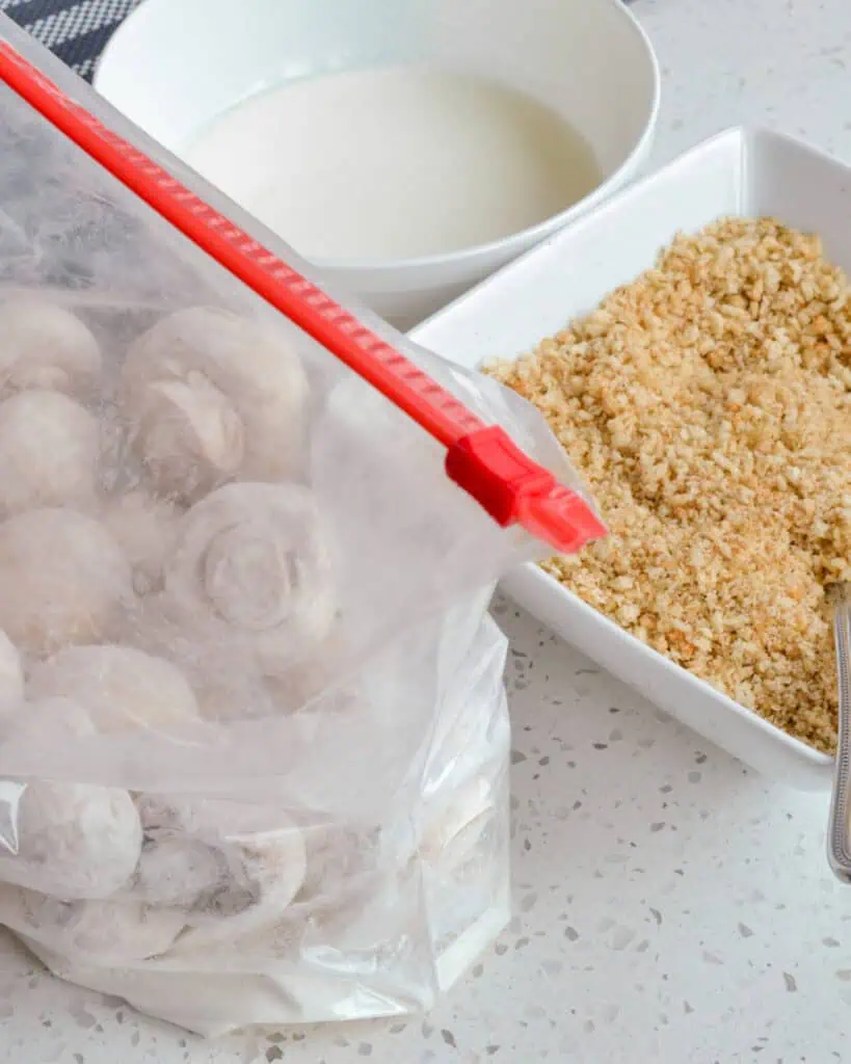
The estimated depth of the white button mushroom at (x=213, y=401) from the camera is 0.388 metres.
Of the white square dish at (x=581, y=289) and the surface at (x=373, y=667), the more distant from the viewpoint is the white square dish at (x=581, y=289).
Weighing the white liquid against the red zipper slider for camera distance, the nearer is the red zipper slider.
The camera is separated from the surface at (x=455, y=798) by 0.419 metres.
